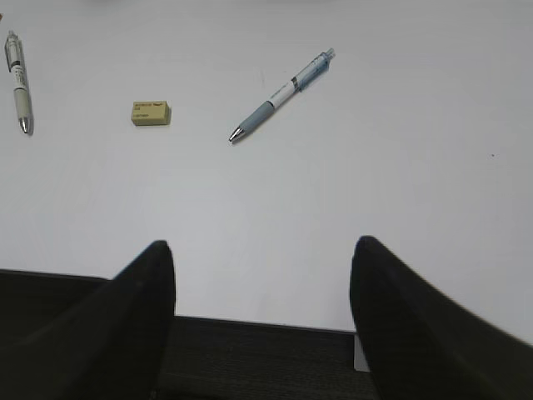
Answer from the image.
Question: Depth of the pen located at 319,66 from the viewer?
Answer: 40.4 cm

Question: The length of the eraser located at 148,112 is what?
Answer: 3.5 cm

Question: How wide is the eraser located at 148,112 from the gripper's point of view?
Answer: 2.2 cm

Question: Give the depth of the eraser located at 148,112 relative to the camera.
Answer: 38.6 cm

